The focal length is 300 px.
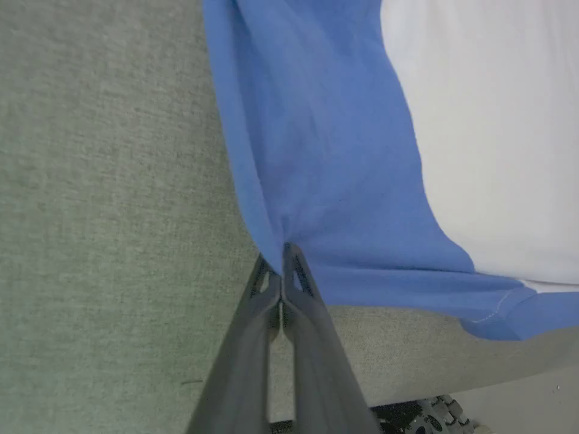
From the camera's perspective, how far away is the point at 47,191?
0.093m

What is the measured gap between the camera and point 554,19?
19.1 centimetres

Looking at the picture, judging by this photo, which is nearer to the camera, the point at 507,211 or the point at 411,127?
the point at 411,127

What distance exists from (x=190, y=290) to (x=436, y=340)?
163mm

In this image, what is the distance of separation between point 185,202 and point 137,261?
2.7cm

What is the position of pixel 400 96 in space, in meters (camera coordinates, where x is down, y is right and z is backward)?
(-0.059, 0.054, -0.143)

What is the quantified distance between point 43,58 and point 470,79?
0.643 feet

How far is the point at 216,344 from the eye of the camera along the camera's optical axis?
123 mm

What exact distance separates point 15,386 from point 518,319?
0.874 ft

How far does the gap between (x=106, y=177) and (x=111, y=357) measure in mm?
66

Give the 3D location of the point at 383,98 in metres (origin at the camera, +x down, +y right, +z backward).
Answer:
(-0.056, 0.044, -0.139)

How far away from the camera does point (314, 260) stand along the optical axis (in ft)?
0.436

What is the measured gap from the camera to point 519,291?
0.192m

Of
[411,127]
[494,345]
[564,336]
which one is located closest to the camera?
[411,127]

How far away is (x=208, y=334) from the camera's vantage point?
0.397 feet

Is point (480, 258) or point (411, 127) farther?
point (480, 258)

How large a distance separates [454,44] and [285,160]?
4.74 inches

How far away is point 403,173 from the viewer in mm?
148

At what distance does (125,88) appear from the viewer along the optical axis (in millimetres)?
98

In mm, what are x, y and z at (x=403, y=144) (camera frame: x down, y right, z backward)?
(-36, 56, -146)

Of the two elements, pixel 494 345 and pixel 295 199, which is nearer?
pixel 295 199

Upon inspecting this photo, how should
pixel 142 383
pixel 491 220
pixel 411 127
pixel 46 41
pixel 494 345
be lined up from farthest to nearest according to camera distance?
pixel 494 345 > pixel 491 220 > pixel 411 127 > pixel 142 383 > pixel 46 41

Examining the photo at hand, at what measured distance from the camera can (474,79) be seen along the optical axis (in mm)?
165
